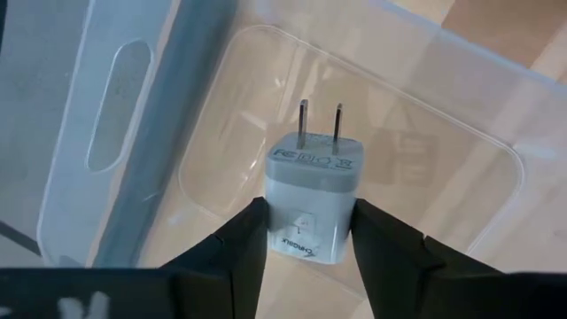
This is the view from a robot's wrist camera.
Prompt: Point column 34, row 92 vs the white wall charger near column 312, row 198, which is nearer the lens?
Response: the white wall charger near column 312, row 198

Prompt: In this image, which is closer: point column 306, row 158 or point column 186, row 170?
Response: point column 306, row 158

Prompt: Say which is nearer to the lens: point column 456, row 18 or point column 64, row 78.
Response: point column 456, row 18

